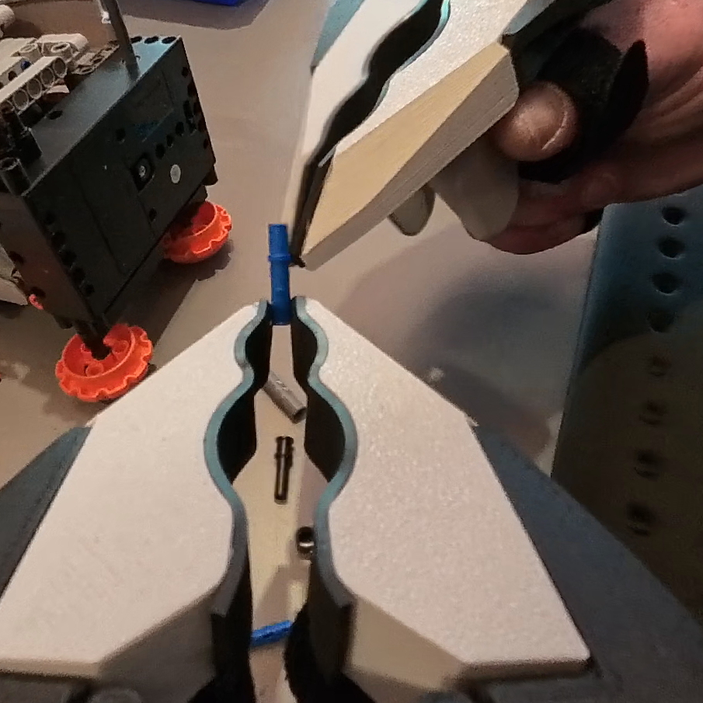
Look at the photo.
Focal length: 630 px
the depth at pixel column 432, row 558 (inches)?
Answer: 2.9
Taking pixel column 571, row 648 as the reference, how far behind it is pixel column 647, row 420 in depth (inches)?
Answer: 6.7
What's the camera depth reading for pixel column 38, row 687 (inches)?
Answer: 2.2
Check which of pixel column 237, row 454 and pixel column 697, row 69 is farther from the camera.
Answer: pixel column 697, row 69
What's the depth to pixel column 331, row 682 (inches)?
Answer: 7.4
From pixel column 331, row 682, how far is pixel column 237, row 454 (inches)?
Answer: 4.7
